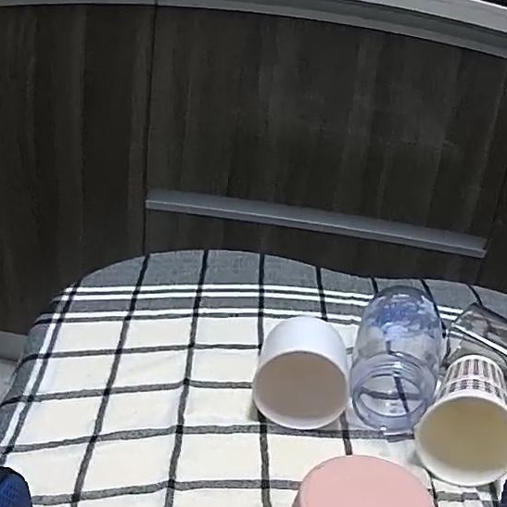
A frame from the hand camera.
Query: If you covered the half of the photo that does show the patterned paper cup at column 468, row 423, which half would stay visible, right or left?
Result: left
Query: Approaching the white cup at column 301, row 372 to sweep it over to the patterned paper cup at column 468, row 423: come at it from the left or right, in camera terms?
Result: left
